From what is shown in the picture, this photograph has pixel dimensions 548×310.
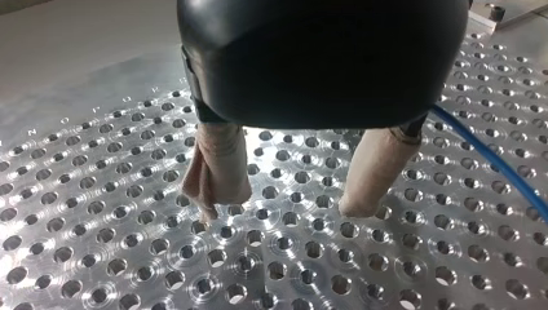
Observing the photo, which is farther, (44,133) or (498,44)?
(498,44)

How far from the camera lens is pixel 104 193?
0.209 metres

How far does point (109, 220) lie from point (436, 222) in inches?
6.29

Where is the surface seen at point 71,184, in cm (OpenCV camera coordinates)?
(-11.3, 0.9, 21.5)

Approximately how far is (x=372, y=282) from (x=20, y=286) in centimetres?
15.5

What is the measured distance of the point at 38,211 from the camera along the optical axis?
0.665 feet

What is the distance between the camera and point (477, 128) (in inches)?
9.07

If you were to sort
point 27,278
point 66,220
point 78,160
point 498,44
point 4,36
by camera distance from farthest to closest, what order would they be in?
point 4,36 > point 498,44 > point 78,160 > point 66,220 > point 27,278

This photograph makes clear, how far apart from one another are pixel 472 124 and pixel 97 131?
22.7 centimetres

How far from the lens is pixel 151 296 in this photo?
0.168 meters

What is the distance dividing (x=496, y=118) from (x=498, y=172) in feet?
0.152

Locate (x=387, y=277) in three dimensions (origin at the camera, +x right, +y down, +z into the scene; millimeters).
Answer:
(47, 47, 169)

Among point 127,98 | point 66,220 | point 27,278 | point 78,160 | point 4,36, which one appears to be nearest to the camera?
point 27,278

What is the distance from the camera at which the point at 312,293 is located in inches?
6.50

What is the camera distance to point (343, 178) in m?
0.209

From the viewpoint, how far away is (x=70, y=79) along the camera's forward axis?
11.22 inches

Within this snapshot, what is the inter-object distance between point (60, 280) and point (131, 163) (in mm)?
73

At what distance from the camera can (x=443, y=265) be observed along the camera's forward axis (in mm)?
172

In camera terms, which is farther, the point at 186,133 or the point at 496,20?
the point at 496,20

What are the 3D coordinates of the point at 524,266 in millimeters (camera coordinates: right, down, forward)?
(106, 43, 169)

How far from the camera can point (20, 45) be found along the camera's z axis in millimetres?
326

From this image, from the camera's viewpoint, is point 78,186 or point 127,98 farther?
point 127,98

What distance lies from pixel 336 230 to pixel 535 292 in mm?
85
